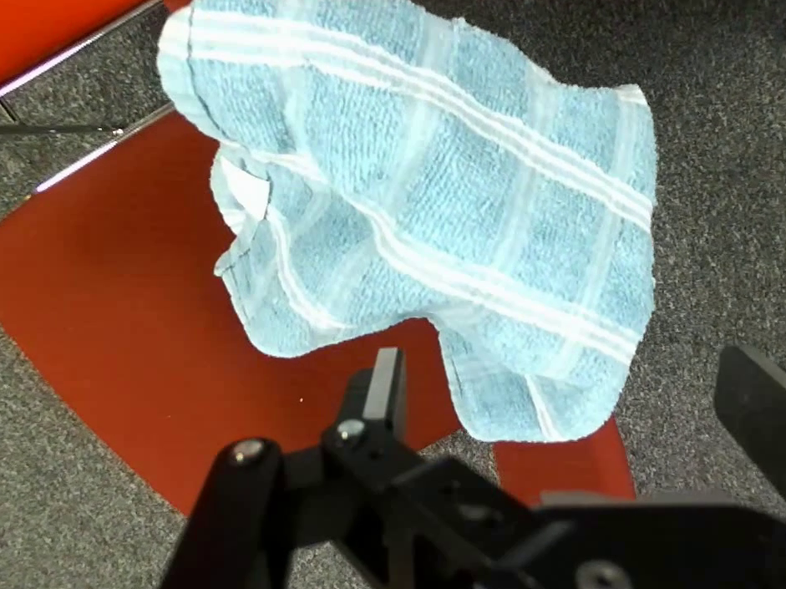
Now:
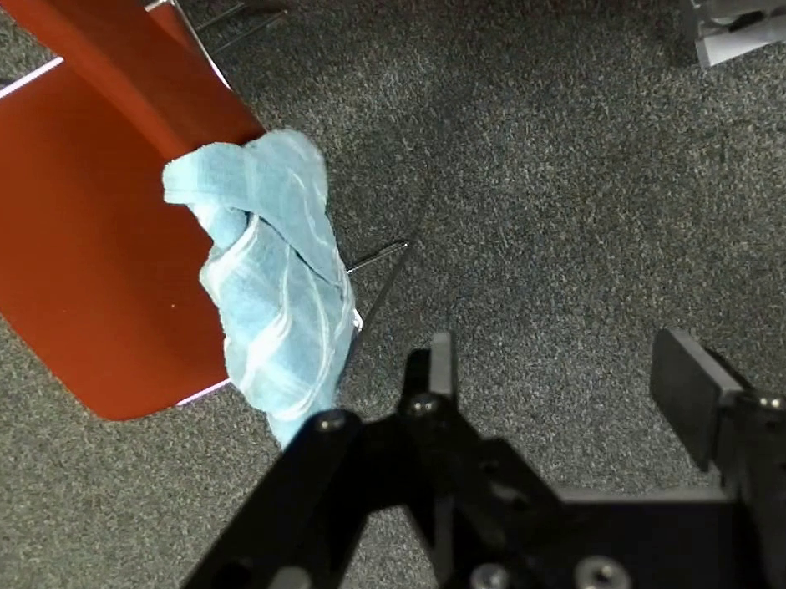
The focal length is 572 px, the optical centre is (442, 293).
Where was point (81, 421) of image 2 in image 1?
[128, 494]
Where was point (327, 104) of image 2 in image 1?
hidden
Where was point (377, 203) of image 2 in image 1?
hidden
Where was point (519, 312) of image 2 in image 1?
hidden
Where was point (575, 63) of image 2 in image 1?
[691, 70]
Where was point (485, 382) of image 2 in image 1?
hidden
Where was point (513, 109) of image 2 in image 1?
hidden
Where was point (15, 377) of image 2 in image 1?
[50, 452]
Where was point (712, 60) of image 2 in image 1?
out of view
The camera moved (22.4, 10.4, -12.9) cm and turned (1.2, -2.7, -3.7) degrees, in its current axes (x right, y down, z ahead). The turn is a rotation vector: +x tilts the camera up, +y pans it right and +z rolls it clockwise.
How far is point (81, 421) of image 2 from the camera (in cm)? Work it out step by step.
Same point in image 1: (128, 494)
Lens distortion: small
Without the rotation = (128, 494) rotated by (-1.2, 2.7, 3.7) degrees = (148, 483)
Parallax in x = 148 − 81 = 67 px
Pixels from centre = 148 − 442 = -294 px
Depth = (focal length × move right − pixels from centre × move ahead) / parallax = (572 × 22.4 − (-294) × (-12.9)) / 67 = (12812.8 − 3792.6) / 67 = 9020.2 / 67 = 134.6 cm
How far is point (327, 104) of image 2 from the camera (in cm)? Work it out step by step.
Same point in image 1: hidden, so can't triangulate
Depth by eye ≈ 107.9 cm
